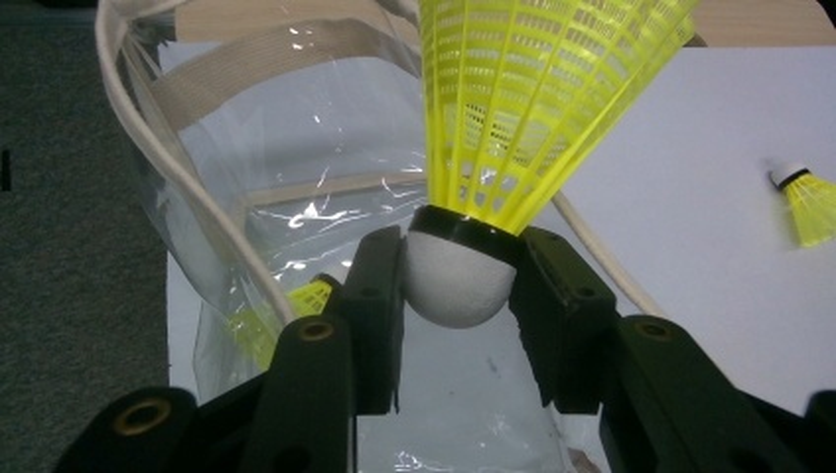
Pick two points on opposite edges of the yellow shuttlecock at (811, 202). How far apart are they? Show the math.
Physical size ≈ 7.8 cm
Endpoints: (795, 164), (828, 238)
Size in pixels = √((828 - 795)² + (238 - 164)²) = 81 px
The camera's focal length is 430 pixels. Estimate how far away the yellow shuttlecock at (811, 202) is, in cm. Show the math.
Distance from the camera = focal length × physical size / size in pixels = 430 × 7.8 / 81 = 41.4 cm
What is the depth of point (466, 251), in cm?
9.0
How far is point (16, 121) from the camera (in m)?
0.948
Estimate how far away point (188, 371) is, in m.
0.273
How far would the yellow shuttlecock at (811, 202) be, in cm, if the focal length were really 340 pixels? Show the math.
Distance from the camera = focal length × physical size / size in pixels = 340 × 7.8 / 81 = 32.7 cm
